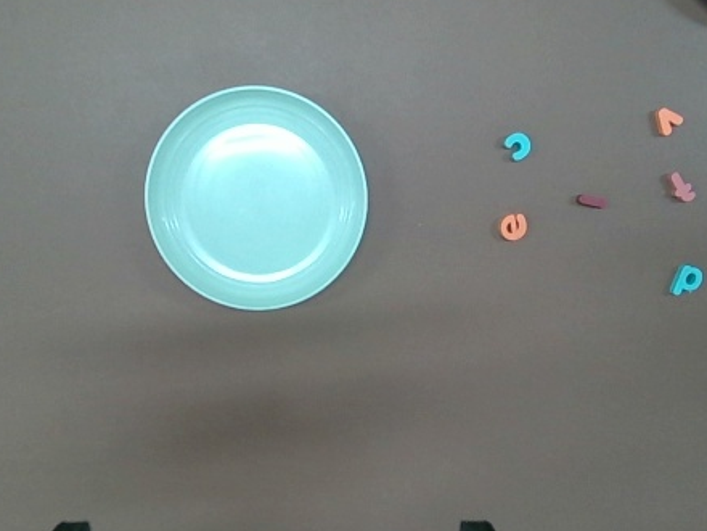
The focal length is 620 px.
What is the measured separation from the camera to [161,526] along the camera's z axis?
610 mm

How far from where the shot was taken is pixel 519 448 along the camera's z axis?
0.648 m

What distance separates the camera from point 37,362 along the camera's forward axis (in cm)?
57.2

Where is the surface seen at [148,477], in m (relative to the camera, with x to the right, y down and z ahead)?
(-0.205, 0.212, 0.601)

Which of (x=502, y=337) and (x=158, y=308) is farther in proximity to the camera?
(x=502, y=337)

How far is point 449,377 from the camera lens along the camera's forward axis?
0.628 metres

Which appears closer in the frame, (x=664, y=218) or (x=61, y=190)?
(x=61, y=190)

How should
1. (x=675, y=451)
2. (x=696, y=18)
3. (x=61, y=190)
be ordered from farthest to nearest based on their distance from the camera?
1. (x=675, y=451)
2. (x=696, y=18)
3. (x=61, y=190)

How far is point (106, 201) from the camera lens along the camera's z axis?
0.561m

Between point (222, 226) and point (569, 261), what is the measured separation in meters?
0.340

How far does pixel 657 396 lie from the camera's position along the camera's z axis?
66.0cm

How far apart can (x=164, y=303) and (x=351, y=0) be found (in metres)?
0.324

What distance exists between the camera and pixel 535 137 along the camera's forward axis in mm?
606

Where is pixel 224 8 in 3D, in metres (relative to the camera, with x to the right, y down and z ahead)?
(-0.115, -0.225, 0.553)

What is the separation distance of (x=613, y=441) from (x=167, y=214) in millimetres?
508

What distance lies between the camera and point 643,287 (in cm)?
64.1

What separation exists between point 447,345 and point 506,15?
31.2cm

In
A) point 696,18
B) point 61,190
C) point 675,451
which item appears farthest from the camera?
point 675,451

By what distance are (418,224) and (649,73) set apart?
26.0 cm

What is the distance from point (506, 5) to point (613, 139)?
162mm

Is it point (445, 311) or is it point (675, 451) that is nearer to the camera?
point (445, 311)

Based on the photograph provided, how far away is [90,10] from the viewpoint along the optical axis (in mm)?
538

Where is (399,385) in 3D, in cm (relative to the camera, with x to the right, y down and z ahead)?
(4.5, 12.0, 62.2)
